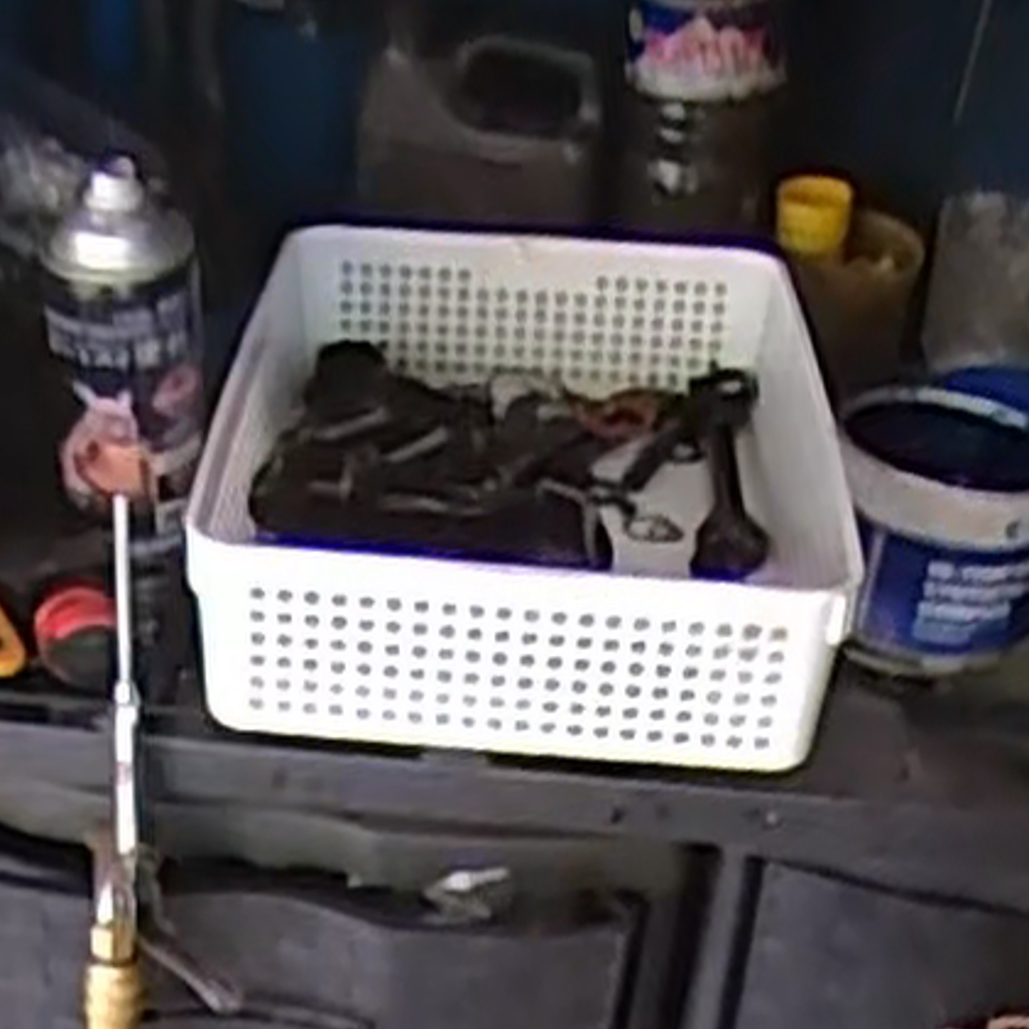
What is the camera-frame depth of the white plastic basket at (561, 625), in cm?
84.6
